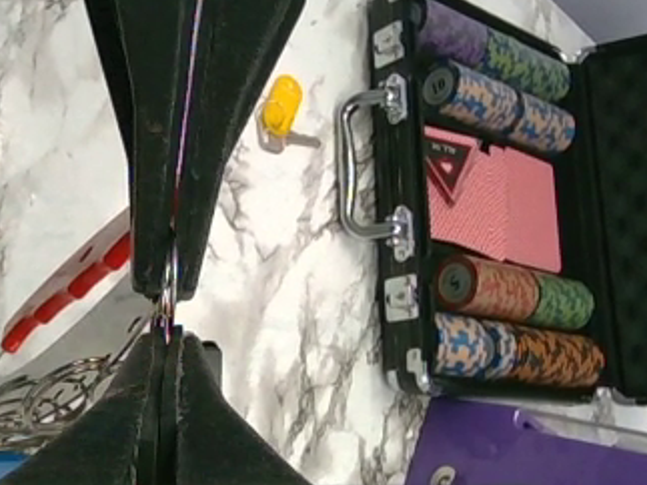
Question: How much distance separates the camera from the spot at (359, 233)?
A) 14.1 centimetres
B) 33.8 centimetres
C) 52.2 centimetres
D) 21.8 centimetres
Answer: C)

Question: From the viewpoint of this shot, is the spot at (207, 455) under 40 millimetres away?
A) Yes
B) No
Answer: B)

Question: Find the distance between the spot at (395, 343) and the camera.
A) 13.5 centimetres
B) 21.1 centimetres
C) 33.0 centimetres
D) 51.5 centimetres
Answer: D)

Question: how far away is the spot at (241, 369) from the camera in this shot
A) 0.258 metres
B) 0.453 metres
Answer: B)

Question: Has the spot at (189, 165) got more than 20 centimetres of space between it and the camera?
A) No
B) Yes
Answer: A)

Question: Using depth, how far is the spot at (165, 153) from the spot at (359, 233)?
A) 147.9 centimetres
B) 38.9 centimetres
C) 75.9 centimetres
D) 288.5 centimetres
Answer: B)

